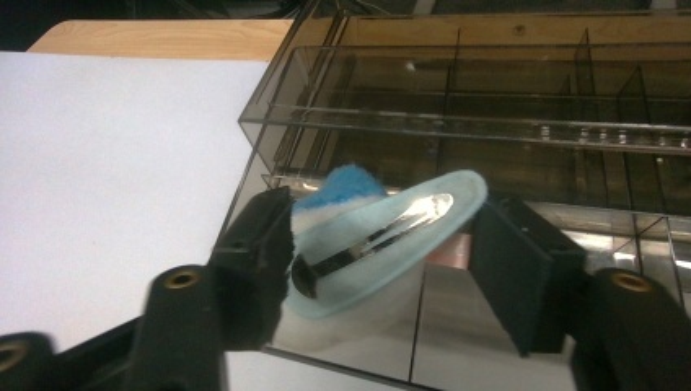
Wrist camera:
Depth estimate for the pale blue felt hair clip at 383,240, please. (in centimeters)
9.8 cm

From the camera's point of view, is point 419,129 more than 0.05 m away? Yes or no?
Yes

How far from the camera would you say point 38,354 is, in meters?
0.053 m

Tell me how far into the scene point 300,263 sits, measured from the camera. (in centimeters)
9.8 cm

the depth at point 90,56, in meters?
0.407 m

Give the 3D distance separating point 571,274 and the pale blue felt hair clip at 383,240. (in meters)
0.045 m

